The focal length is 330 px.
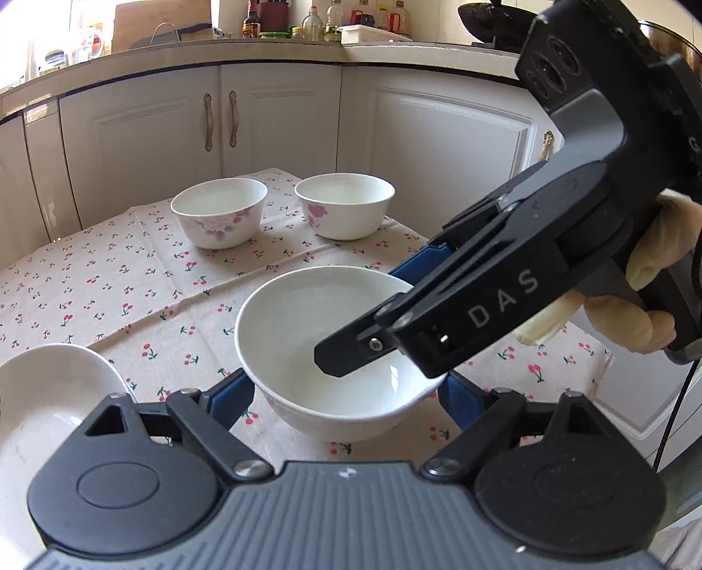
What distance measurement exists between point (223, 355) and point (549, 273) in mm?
215

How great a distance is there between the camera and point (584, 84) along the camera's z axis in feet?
0.248

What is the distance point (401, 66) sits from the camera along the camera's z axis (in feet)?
2.136

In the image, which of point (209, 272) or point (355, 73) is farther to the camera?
point (355, 73)

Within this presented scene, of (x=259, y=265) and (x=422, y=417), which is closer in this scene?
(x=422, y=417)

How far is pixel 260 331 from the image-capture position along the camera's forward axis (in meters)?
0.168

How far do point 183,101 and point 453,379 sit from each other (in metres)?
0.761

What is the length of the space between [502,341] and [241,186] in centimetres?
33.1

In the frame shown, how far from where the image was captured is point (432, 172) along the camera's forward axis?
0.741 m

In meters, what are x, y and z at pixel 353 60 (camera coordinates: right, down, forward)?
(0.015, -0.608, 0.693)

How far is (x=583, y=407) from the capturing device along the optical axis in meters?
0.075

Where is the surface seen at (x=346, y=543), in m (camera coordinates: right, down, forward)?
(0.000, 0.038, 0.039)

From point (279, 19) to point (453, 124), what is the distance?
0.830 m

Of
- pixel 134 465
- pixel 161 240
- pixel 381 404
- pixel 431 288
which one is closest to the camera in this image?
pixel 134 465

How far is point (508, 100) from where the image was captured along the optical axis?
1.698ft

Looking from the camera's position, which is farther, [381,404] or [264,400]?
[264,400]

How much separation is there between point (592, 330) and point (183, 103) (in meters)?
1.014

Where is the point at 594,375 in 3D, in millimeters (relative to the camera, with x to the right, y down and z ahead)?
(209, 69, 213)

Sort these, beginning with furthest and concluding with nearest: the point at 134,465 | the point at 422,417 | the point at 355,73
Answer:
the point at 355,73, the point at 422,417, the point at 134,465

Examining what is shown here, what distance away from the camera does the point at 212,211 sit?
0.365 metres

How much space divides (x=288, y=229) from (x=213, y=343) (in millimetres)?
180

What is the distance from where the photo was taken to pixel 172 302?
10.35 inches

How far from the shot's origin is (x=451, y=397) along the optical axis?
123 millimetres
